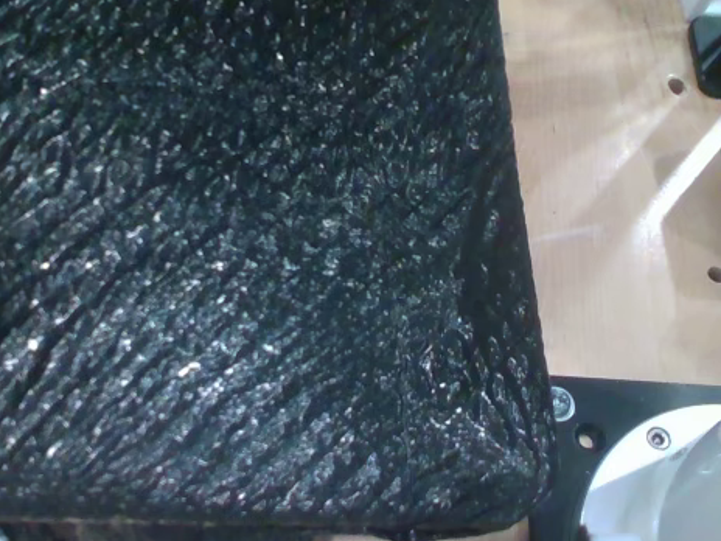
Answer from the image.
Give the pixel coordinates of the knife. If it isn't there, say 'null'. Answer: null
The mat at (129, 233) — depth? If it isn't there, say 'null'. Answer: 10.8 inches
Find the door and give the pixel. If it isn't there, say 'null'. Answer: null
